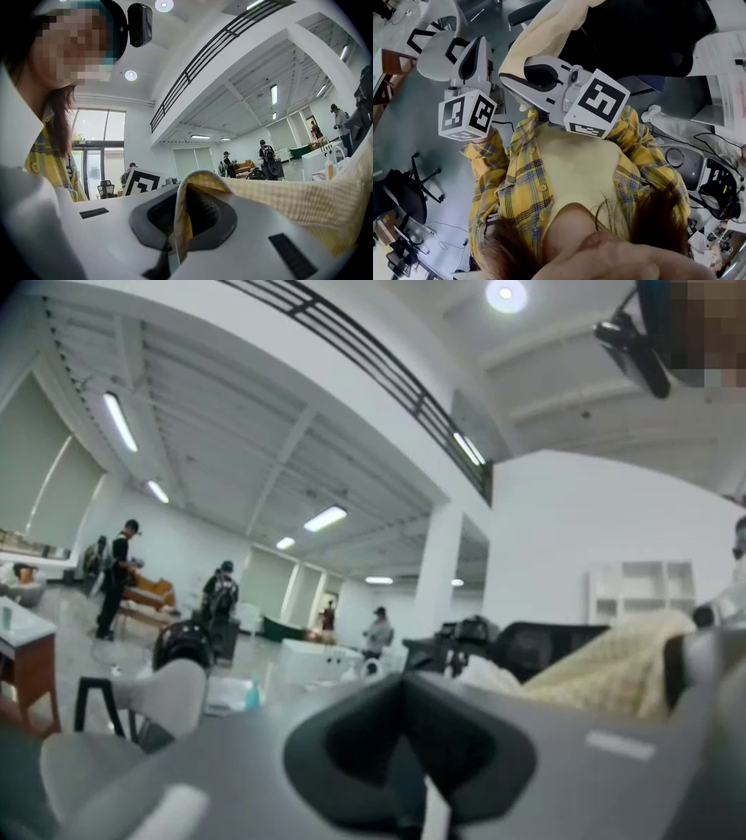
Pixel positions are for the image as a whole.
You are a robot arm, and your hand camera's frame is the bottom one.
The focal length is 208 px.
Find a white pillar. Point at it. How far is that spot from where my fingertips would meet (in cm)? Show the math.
Where the fingertips would meet: at (413, 666), depth: about 11.0 cm
White pillar: at (440, 569), depth: about 180.3 cm
Forward = object depth - fingertip depth = 180.3 - 11.0 = 169.3 cm
Right of the fingertips: about 35.1 cm
Down from the fingertips: about -5.9 cm
Distance = sqrt(forward^2 + right^2 + down^2) = sqrt(169.3^2 + 35.1^2 + (-5.9)^2) = 173.0 cm
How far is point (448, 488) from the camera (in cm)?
196.2
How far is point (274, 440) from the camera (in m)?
1.83
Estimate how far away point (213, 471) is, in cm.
242.8
